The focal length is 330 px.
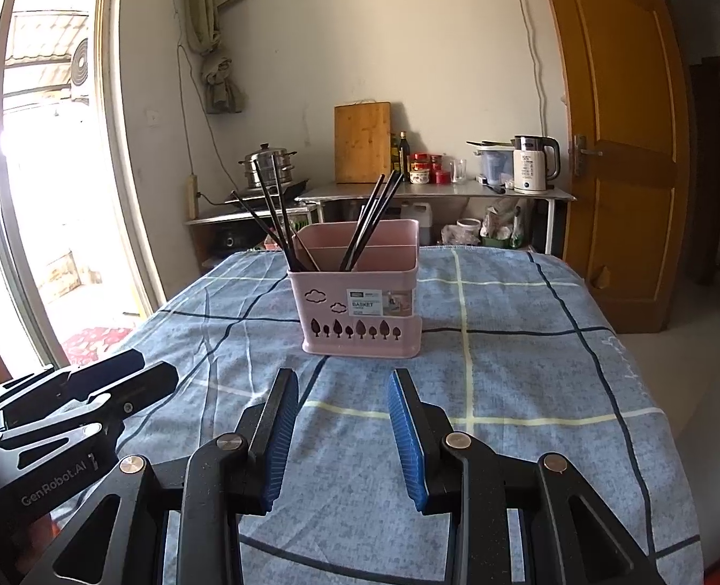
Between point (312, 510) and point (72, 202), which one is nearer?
point (312, 510)

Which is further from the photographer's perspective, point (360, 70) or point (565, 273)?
point (360, 70)

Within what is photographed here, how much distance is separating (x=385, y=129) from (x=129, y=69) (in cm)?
134.2

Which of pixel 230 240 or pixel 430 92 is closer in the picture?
pixel 430 92

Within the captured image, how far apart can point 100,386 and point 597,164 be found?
165.8 centimetres

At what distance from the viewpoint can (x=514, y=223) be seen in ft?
4.88

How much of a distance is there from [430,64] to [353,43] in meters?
0.44

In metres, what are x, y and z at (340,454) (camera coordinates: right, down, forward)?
(-0.015, 0.141, 0.264)

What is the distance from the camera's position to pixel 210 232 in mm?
1685

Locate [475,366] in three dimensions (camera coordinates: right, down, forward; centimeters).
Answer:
(12.9, 8.2, 34.7)

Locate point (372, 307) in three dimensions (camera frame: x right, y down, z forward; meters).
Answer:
(0.014, 0.017, 0.365)

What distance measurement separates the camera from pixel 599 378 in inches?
11.32

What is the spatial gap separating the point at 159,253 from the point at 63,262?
2933mm

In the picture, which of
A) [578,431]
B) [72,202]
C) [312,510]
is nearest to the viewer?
[312,510]

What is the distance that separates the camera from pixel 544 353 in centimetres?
34.7

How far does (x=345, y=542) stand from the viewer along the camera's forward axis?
0.19 metres

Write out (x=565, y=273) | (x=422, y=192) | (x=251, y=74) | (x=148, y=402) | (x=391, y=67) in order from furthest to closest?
(x=251, y=74) → (x=391, y=67) → (x=422, y=192) → (x=565, y=273) → (x=148, y=402)

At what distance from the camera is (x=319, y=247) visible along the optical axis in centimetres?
43.4

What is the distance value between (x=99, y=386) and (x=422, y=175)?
158.1cm

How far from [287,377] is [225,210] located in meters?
1.66

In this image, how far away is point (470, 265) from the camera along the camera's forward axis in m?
0.60

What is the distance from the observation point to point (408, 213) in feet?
5.40

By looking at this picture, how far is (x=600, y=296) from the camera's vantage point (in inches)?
53.00
